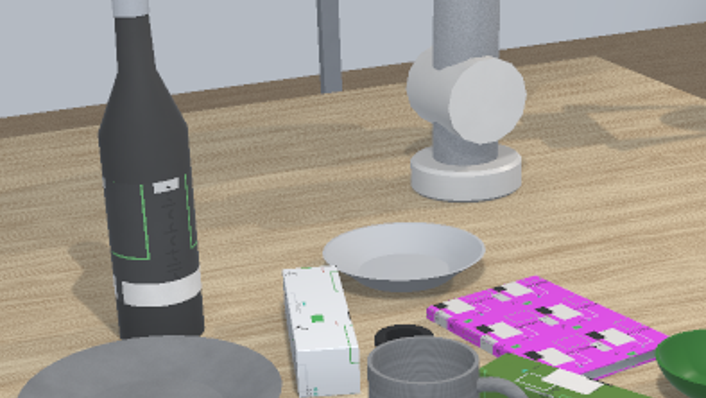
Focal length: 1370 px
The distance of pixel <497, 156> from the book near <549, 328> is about 0.40 metres.
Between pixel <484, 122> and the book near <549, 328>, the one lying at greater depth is pixel <484, 122>.
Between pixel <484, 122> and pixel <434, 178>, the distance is 0.08 metres.
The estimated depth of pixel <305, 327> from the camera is 1.10 metres.
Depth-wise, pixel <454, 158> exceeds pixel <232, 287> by 0.21 metres.
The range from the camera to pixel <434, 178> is 1.50 metres.
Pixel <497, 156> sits 1.53 metres from the camera.
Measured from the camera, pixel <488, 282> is 1.29 metres away.
